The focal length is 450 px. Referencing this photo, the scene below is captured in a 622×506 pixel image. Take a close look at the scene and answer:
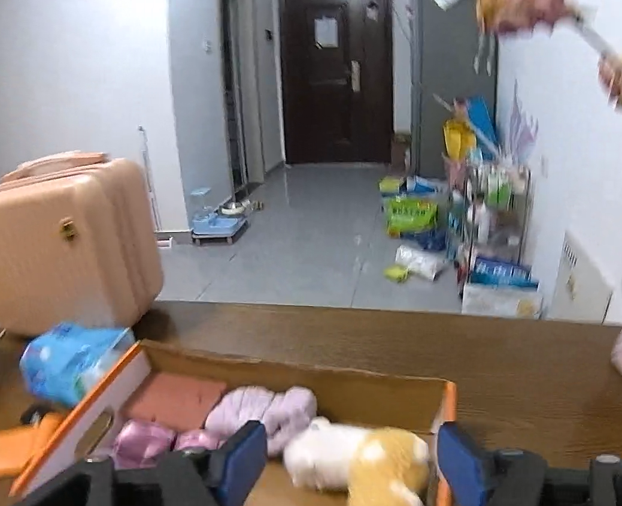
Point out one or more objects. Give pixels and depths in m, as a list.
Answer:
- fluffy lilac plush (263, 409): 0.383 m
- orange-edged cardboard box (445, 403): 0.342 m
- blue tissue pack (71, 358): 0.457 m

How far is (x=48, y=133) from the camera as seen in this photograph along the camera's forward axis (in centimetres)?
281.2

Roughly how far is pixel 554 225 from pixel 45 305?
1.581 m

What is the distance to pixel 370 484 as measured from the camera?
0.951ft

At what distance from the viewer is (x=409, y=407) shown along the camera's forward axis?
37.9 centimetres

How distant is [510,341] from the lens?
1.704 feet

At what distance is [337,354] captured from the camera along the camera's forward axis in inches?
20.60

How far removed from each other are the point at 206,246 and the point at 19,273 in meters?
2.408

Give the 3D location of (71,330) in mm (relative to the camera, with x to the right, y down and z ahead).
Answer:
(-309, 87, 507)

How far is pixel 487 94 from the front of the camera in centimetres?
262.5

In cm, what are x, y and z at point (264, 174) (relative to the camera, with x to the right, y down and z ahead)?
(-45.2, -76.1, 423.5)

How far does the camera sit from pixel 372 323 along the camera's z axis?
0.581m

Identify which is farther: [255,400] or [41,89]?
[41,89]

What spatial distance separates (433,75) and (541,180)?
1.339 metres

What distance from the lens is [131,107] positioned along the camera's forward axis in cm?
264.4

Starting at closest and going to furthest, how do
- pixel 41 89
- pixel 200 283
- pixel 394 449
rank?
1. pixel 394 449
2. pixel 200 283
3. pixel 41 89

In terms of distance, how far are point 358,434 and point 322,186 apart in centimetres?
374.8

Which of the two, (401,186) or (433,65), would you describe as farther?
(401,186)
